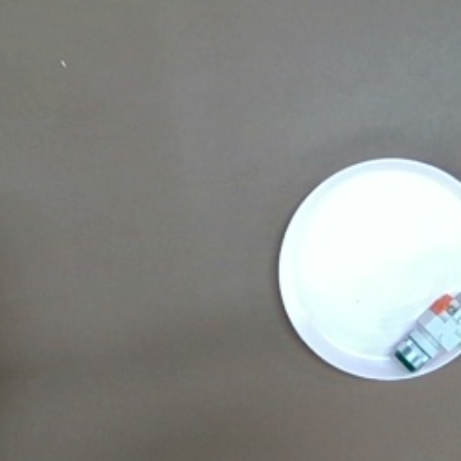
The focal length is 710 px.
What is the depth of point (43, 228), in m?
0.608
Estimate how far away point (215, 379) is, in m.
0.624
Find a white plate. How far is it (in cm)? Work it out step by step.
Location: (390, 236)
Endpoints: (389, 158), (389, 379)
Span in pixels = 379 - 158 = 221 px
True span: about 18.5 cm
Depth = focal length * true span / span in pixels = 710 * 18.5 / 221 = 59.4 cm
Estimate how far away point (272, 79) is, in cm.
58.9
